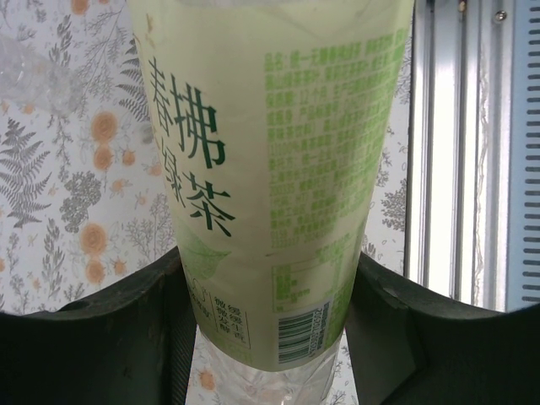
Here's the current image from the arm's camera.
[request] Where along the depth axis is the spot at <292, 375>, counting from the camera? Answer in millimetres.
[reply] 106 millimetres
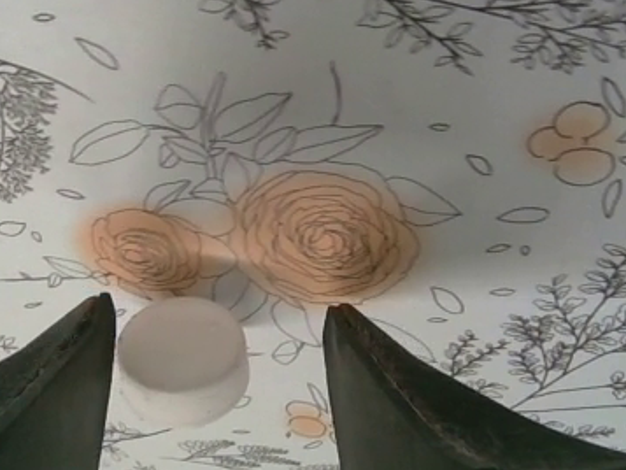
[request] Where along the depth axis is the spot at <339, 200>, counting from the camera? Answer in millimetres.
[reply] 140 millimetres
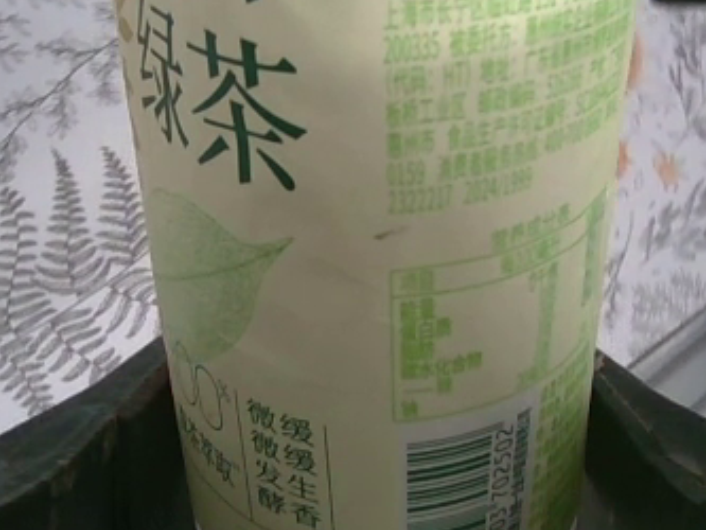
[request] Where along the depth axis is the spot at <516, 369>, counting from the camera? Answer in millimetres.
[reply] 86 millimetres
